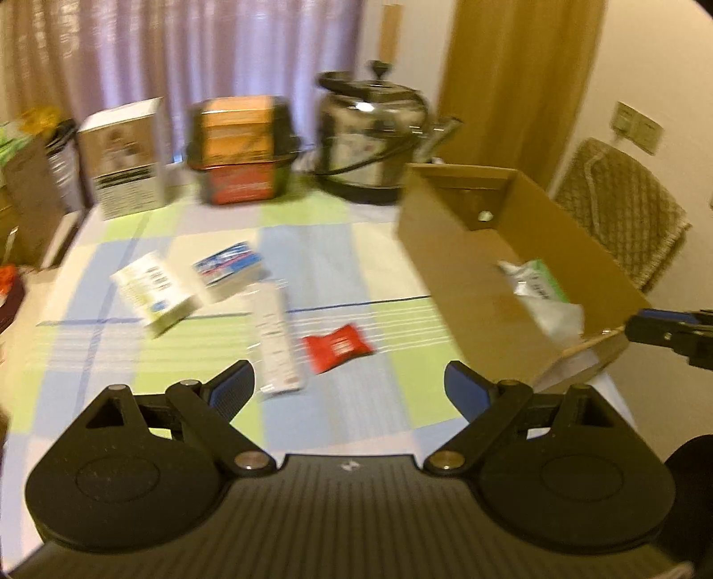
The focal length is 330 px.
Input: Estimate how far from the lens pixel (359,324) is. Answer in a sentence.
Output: That's 39.7 centimetres.
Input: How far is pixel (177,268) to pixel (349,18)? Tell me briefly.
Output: About 133.9 centimetres.
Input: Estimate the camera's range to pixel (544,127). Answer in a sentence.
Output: The camera is 78.4 centimetres from pixel (544,127).
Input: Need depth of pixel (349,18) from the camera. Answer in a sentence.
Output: It's 110.6 centimetres away.
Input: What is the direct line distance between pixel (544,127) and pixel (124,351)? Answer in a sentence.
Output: I'd say 110.4 centimetres.
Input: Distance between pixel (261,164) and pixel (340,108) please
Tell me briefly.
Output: Around 16.2 centimetres, point to point.
